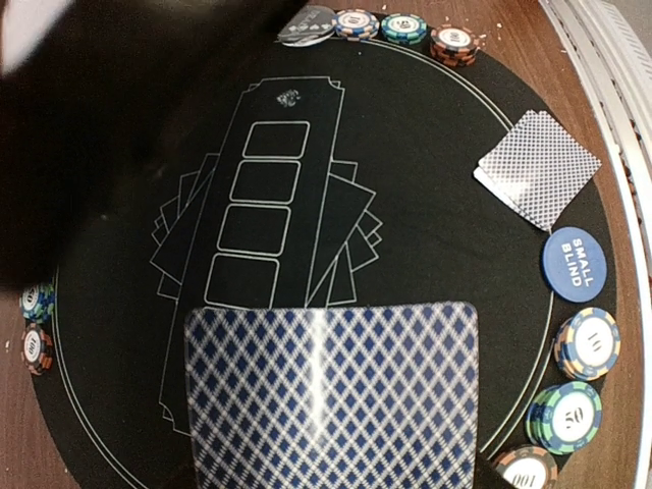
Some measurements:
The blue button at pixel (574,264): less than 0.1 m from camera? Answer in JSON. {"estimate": false}
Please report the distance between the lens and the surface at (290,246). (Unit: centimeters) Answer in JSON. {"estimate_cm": 20.8}
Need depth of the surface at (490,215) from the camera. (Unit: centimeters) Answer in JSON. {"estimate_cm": 19.7}
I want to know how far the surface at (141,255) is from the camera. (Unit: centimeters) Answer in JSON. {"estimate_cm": 22.2}
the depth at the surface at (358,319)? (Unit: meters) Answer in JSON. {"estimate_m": 0.065}
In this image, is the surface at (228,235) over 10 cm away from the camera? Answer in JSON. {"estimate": true}
